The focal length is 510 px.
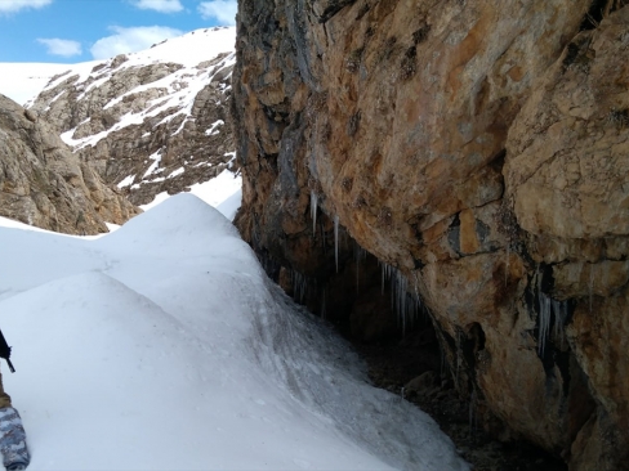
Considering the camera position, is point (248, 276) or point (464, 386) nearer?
point (464, 386)

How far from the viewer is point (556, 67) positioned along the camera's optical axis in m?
7.00

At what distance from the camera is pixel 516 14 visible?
7062 mm

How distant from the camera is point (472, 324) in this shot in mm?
10221

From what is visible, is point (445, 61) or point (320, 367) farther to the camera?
point (320, 367)

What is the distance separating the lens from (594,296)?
8036 millimetres

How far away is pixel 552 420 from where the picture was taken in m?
9.41

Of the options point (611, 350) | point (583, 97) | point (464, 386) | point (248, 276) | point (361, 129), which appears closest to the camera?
point (583, 97)

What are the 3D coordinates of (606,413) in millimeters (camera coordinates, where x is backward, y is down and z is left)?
(-8440, 2873, -4684)

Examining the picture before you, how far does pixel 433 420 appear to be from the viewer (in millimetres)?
11873

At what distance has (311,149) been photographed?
1294 cm

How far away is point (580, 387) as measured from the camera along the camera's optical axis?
9.07 m

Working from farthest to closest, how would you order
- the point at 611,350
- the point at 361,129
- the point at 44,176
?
the point at 44,176, the point at 361,129, the point at 611,350

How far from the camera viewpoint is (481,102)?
25.4ft

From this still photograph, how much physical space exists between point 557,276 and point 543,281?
11.1 inches

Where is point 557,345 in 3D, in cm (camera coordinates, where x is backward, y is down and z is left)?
(-887, 187, -412)

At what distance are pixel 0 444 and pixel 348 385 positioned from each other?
820 cm

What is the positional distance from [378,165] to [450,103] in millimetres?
2160

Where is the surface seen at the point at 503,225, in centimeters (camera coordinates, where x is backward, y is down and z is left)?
(-847, -16, -308)

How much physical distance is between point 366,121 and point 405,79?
1.41 meters

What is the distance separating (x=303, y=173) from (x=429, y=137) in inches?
353

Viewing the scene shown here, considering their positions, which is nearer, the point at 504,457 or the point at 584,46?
the point at 584,46

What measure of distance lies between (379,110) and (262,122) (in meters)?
11.2
